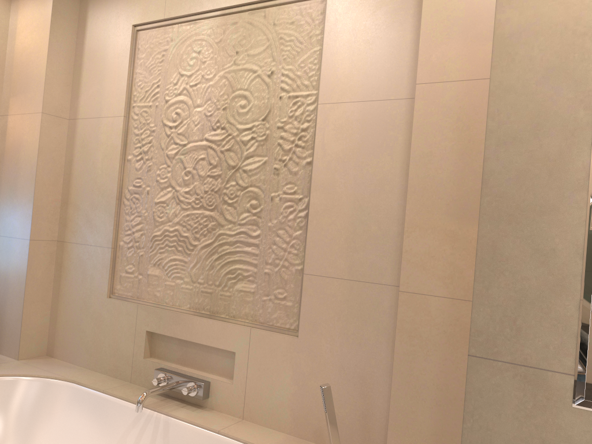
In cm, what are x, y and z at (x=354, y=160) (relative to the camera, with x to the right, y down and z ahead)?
(21, -22, 184)

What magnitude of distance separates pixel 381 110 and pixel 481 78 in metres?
0.40

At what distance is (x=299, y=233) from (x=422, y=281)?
1.91 ft

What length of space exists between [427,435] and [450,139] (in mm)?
870

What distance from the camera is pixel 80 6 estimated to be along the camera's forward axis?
2703mm

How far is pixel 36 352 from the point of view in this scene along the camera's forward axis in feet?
8.60

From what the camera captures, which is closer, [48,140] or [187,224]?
[187,224]

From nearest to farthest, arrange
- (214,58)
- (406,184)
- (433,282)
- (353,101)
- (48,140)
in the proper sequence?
(433,282)
(406,184)
(353,101)
(214,58)
(48,140)

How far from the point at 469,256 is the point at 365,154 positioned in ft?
1.80

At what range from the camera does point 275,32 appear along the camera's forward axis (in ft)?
6.83

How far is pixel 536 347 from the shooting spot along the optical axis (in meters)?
0.68

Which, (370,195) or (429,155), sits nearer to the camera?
(429,155)

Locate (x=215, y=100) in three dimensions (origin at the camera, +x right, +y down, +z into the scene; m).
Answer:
(-0.35, -0.52, 2.22)

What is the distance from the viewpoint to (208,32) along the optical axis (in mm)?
2267

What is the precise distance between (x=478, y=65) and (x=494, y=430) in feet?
3.65

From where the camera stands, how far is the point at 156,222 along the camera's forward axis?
7.73 feet

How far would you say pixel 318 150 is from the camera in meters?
1.92

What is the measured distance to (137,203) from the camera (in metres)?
2.43

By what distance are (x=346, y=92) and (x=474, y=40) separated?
1.66 ft

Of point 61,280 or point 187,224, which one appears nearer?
point 187,224

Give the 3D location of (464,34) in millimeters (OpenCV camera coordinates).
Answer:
(498, -553, 1515)

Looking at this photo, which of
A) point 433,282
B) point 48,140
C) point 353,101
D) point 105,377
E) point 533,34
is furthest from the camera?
point 48,140

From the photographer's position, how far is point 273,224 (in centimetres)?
203
